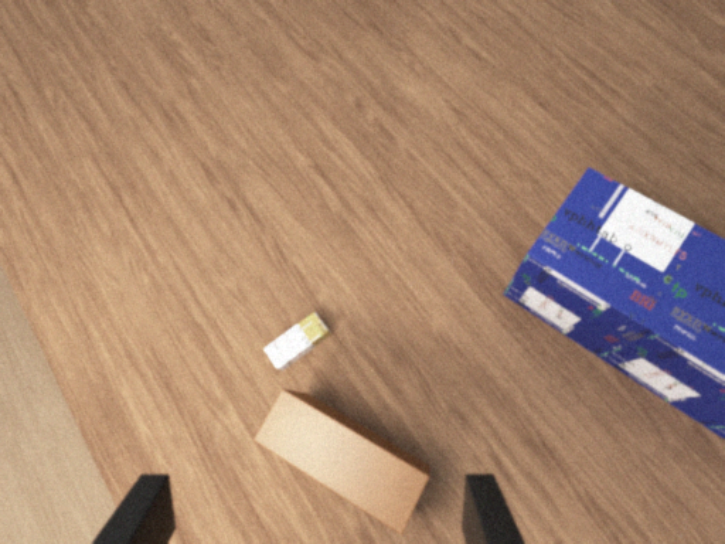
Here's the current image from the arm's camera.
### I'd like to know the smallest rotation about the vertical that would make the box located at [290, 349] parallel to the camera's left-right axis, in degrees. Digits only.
36

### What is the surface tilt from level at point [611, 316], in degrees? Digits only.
90

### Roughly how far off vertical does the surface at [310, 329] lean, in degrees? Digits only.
90

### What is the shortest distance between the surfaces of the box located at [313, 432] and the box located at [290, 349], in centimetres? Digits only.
3.4

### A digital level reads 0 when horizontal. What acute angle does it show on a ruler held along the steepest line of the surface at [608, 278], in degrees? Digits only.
0

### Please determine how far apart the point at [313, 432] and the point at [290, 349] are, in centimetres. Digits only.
11.0

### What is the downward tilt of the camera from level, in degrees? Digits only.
71

